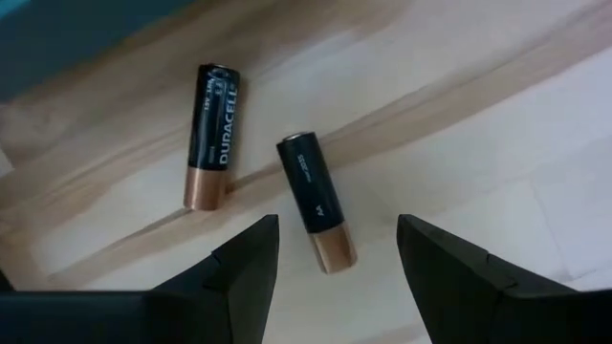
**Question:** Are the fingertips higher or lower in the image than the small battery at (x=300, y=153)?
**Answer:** lower

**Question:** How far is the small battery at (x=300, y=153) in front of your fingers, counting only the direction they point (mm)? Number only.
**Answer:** 10

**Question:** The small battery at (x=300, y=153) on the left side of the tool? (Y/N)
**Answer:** Y

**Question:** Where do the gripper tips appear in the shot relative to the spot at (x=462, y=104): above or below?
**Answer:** below

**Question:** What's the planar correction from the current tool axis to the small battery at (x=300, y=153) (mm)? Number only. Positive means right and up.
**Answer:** (-13, 25)

